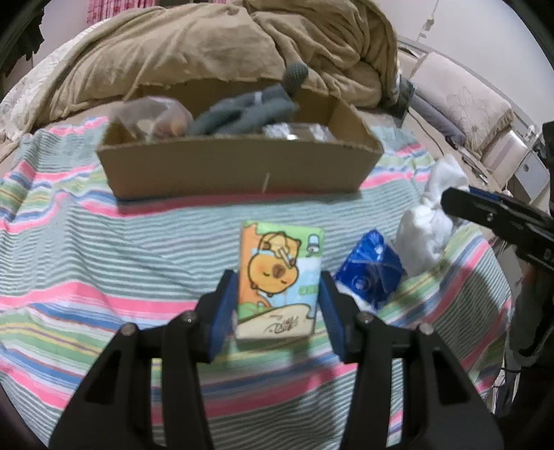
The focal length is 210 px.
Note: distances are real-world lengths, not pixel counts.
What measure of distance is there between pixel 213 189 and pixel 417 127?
0.872 m

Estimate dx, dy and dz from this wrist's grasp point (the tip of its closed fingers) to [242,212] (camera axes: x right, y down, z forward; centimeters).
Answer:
(-2.8, -4.5, 4.9)

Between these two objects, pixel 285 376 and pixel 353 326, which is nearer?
pixel 353 326

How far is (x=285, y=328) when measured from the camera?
0.106 m

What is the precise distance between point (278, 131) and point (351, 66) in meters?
0.451

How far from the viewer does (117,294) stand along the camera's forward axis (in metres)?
0.113

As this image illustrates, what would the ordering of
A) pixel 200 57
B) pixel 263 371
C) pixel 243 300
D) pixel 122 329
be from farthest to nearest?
pixel 200 57 → pixel 263 371 → pixel 243 300 → pixel 122 329

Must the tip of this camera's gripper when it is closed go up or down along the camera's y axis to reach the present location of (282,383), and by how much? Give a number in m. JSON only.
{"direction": "down", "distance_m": 0.082}

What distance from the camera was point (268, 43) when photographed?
342 mm

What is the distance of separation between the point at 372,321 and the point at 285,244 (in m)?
0.057

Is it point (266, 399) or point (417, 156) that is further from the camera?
point (417, 156)

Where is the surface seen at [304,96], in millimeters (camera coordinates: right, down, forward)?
(37, -161, 231)

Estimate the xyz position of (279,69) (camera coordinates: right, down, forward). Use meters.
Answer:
(0.009, -0.335, 0.374)

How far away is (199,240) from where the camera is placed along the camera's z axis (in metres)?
0.157

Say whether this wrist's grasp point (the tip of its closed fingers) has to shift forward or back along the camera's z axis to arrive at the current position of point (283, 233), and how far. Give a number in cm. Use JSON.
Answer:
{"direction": "back", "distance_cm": 2.2}

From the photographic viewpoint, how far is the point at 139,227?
150 millimetres

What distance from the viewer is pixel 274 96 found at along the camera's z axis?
0.198m

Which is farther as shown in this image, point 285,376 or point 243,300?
point 285,376

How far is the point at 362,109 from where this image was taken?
21.69 inches

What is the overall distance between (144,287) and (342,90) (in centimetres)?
57.4

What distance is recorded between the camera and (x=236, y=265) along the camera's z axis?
0.511 feet

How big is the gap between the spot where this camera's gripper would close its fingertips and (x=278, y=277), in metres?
0.026

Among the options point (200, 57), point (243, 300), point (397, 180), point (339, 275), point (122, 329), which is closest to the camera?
point (122, 329)

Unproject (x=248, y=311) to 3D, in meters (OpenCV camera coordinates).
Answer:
(-0.014, 0.045, 0.101)

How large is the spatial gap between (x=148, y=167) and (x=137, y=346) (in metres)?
0.128

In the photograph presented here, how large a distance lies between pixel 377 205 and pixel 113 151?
0.266m

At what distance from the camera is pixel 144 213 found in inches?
6.28
